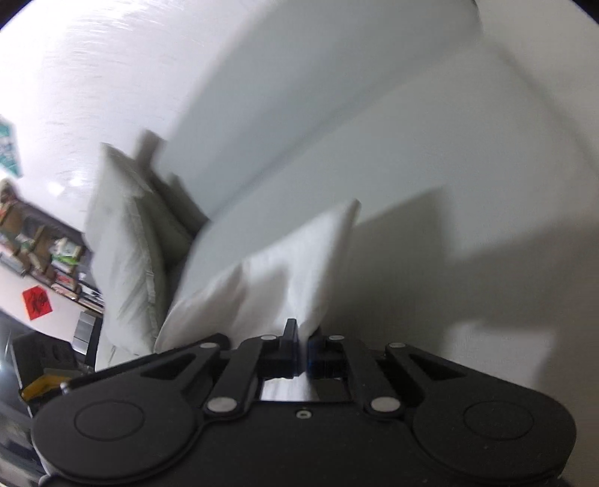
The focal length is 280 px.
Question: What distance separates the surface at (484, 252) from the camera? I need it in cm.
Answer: 17.0 centimeters, roughly.

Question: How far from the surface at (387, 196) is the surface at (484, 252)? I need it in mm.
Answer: 135 millimeters

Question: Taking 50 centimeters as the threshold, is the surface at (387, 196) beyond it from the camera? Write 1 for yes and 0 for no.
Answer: 0

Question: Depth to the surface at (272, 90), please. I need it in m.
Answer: 0.479 meters.

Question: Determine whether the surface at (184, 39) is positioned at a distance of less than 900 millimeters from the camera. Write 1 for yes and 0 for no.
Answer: 1

